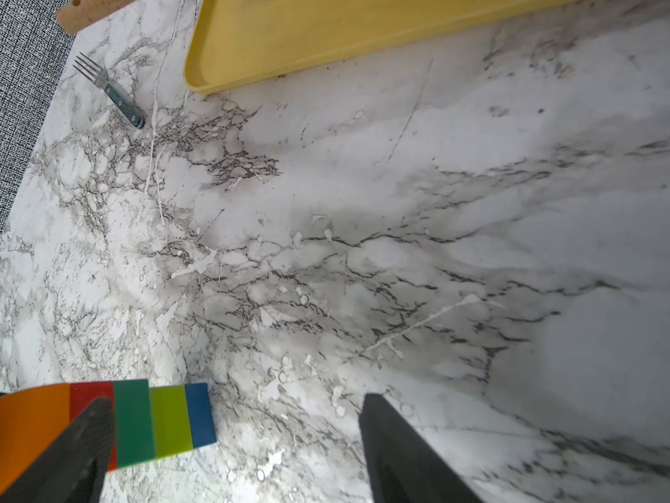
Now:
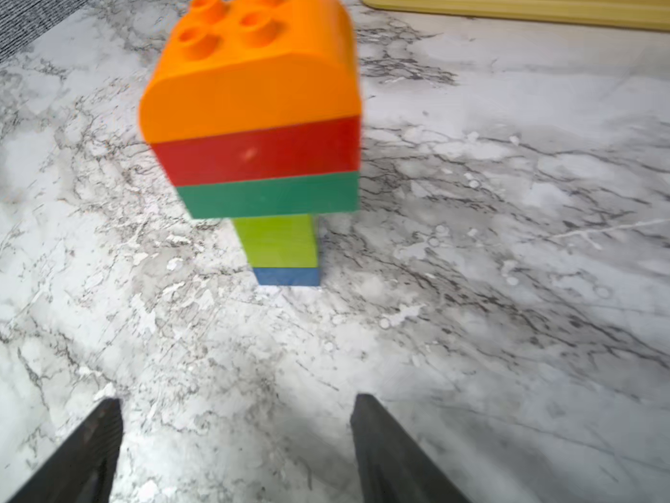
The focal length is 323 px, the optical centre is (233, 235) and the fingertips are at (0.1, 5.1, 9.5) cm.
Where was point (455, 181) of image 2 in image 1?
[290, 300]
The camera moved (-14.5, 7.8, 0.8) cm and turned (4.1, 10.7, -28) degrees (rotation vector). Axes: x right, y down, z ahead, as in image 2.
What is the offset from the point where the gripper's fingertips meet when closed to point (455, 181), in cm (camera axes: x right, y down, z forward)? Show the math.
Same point in image 1: (290, 300)
Lens distortion: small
Corrected for the turn = (290, 300) rotated by (-4.1, -10.7, 28) degrees = (189, 328)
Parallax in x = 189 - 455 = -266 px
Pixels from centre = 189 - 233 = -44 px
Depth = (focal length * move right - pixels from centre * move ahead) / parallax = (323 * (-14.5) - (-44) * 0.8) / (-266) = (-4683.5 - (-35.2)) / (-266) = -4648.3 / (-266) = 17.5 cm
Right of the camera ~ 12.1 cm
Down from the camera ~ -2.7 cm
From the fingertips = (right, down, depth) - fingertips = (12.1, -2.7, 17.5) - (0.1, 5.1, 9.5) = (12.0, -7.8, 8.0) cm
Would closing now pinch that exact spot? no
